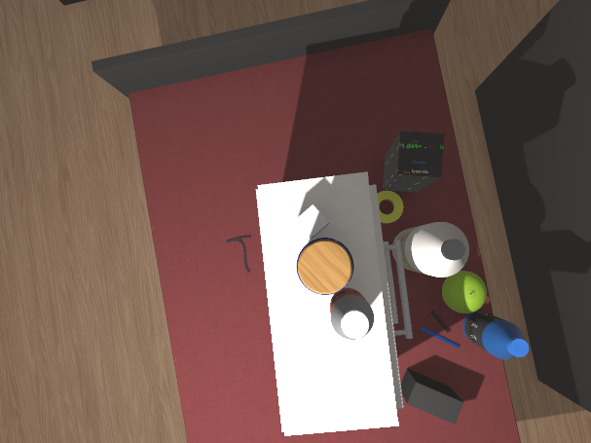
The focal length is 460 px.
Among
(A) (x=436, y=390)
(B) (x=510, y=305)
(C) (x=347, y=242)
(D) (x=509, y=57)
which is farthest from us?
(B) (x=510, y=305)

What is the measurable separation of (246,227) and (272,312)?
346mm

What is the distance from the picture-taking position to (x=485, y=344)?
2.671ft

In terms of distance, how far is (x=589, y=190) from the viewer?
1.022 m

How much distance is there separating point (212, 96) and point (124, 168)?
76.2cm

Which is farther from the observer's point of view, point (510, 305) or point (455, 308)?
point (510, 305)

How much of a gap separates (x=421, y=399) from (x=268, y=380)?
311 mm

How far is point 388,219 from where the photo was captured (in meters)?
0.950

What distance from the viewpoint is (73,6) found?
168.5 centimetres

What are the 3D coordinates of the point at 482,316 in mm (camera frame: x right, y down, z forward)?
(358, 183, 884)

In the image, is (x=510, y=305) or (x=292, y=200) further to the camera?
(x=510, y=305)

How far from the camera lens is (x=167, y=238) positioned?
0.998 m

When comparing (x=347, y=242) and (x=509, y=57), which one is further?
(x=509, y=57)

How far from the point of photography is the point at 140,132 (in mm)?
1016

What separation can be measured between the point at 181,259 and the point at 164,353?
2.405ft

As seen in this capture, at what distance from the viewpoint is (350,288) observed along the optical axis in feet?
2.157

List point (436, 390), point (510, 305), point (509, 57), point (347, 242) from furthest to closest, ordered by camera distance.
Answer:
point (510, 305)
point (509, 57)
point (436, 390)
point (347, 242)

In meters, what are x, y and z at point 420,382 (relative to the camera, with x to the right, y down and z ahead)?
(0.233, 0.301, 0.864)

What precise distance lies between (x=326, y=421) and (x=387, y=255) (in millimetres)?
340

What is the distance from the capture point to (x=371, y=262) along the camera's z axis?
2.185 feet

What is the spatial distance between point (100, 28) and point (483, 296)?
1567 millimetres

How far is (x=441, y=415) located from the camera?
2.771 feet

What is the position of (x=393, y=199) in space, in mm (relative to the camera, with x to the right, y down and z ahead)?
(202, -46, 952)
